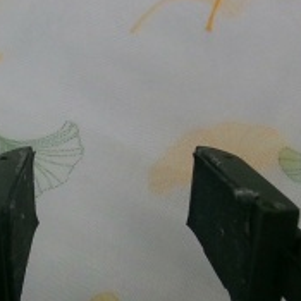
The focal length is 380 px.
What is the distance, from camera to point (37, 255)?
133 millimetres

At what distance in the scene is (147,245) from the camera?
0.135 m

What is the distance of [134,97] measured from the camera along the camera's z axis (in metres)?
0.163

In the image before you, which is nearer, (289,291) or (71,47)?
(289,291)

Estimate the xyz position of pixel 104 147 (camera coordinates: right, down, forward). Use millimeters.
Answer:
(-19, -1, 153)

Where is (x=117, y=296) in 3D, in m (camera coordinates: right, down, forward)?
(-0.011, 0.050, 0.126)

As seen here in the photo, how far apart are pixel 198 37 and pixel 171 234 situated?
0.092m

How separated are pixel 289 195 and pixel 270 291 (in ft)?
0.233

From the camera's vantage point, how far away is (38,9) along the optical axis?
18.7 cm

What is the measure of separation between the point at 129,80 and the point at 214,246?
3.82 inches

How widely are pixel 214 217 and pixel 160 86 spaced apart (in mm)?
88

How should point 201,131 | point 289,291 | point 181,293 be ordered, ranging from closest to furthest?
point 289,291
point 181,293
point 201,131

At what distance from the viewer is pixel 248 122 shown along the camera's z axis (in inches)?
6.16

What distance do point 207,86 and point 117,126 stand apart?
0.041 metres

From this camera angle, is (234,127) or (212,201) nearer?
(212,201)

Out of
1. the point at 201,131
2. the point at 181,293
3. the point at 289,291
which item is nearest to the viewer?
the point at 289,291

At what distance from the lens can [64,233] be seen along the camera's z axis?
137mm

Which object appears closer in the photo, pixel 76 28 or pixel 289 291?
pixel 289 291

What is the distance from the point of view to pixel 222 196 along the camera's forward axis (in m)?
0.086

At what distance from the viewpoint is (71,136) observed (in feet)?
0.510

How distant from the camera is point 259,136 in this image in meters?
0.154

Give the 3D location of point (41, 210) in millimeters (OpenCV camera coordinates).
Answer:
(-42, 23, 141)
